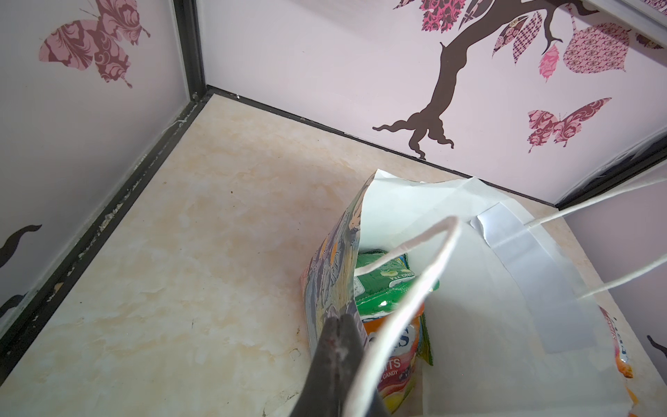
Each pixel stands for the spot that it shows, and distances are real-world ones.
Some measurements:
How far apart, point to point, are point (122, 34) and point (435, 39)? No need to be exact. 57 centimeters
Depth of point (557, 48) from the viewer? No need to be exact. 50 centimeters
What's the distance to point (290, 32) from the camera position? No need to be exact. 50 centimeters
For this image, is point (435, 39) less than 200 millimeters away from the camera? nope
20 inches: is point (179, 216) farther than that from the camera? nope
